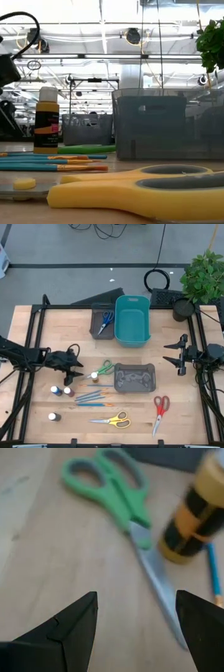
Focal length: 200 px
Are the gripper fingertips closer than 0.1 m to the yellow-labelled bottle @ column 202, row 513? Answer: yes
In the end effector's frame, what displacement reaches the green scissors @ column 118, row 491? Use meters. Reply in plain English. Answer: For the tool tip to get to the green scissors @ column 118, row 491, move it 0.009 m to the left, 0.053 m up and 0.098 m forward.
